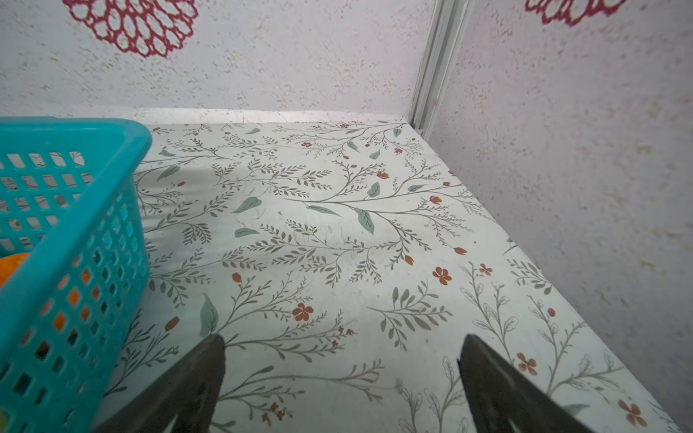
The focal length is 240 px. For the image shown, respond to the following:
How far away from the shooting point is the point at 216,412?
0.462 feet

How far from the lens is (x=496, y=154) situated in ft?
1.139

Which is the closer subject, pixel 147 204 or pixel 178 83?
pixel 147 204

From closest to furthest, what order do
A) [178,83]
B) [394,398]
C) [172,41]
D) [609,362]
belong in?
[394,398] → [609,362] → [172,41] → [178,83]

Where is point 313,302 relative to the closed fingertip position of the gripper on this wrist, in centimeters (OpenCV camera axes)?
(-2.3, 1.8, 9.8)

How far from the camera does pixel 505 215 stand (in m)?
0.339

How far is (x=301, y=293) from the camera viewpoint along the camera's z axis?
0.648 ft

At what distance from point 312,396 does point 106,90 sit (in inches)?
19.86

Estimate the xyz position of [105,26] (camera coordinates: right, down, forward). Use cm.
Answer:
(-33.0, -23.8, 33.5)

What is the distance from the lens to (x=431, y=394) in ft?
0.510

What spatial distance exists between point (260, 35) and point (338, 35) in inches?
4.85

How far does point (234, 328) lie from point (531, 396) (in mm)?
173

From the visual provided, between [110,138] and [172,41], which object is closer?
[110,138]

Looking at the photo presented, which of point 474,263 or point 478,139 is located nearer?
point 474,263

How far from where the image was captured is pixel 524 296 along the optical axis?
21.2 cm

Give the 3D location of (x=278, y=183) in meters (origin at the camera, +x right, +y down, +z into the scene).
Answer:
(-0.080, -0.031, 0.299)

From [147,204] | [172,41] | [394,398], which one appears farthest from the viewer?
[172,41]

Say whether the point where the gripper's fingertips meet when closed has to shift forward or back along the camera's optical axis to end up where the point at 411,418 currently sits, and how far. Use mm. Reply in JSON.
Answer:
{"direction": "forward", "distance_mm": 52}

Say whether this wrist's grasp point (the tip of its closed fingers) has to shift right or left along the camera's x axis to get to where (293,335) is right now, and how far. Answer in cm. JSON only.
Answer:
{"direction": "left", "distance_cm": 3.5}

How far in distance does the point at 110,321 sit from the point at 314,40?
41.9 centimetres

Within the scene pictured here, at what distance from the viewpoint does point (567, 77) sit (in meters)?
0.254

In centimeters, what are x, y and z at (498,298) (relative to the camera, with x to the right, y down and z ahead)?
(13.3, 7.1, 20.9)

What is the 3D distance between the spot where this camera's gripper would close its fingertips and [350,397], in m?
0.082

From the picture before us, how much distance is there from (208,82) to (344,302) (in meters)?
0.406

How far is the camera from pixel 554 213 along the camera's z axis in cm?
27.6

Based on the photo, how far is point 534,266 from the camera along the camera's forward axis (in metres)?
0.236

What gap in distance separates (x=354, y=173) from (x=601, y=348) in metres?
0.274
